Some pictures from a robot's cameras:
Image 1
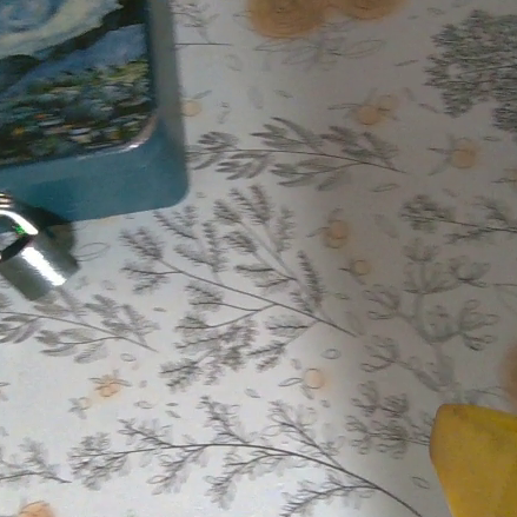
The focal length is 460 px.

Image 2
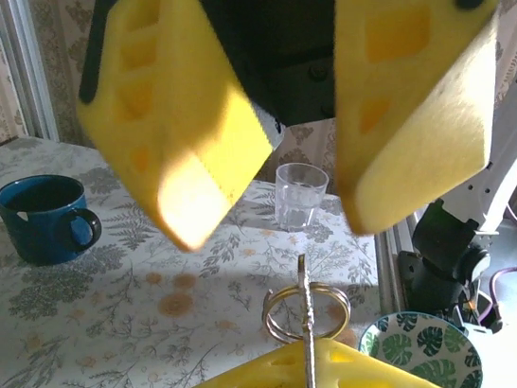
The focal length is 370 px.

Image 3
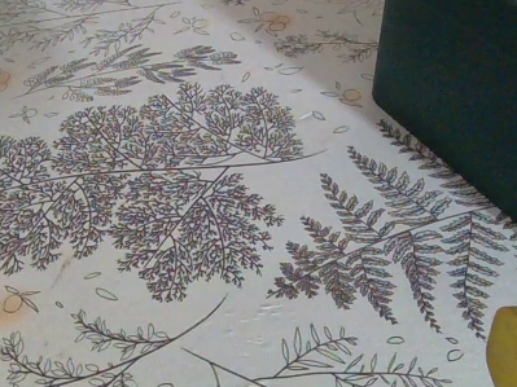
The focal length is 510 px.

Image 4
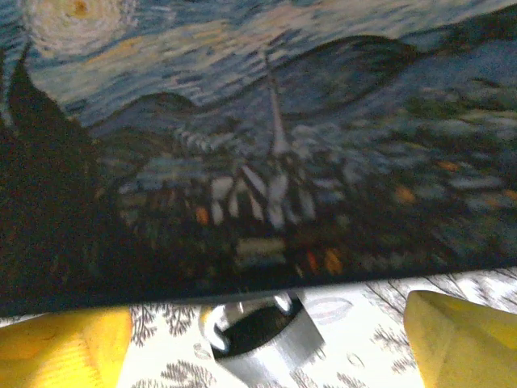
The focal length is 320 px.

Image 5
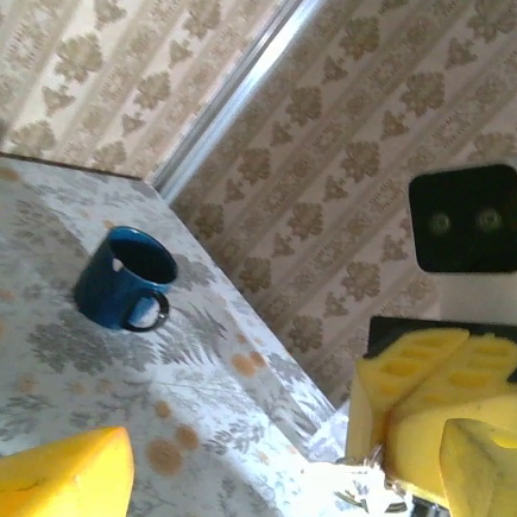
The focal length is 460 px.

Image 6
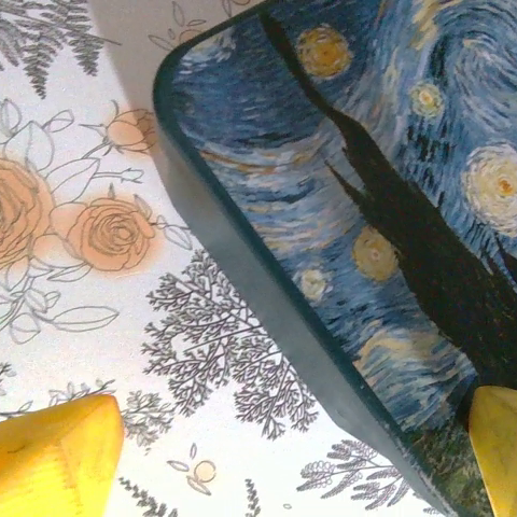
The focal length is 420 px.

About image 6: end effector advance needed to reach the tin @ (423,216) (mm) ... 23
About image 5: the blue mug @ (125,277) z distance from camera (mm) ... 470
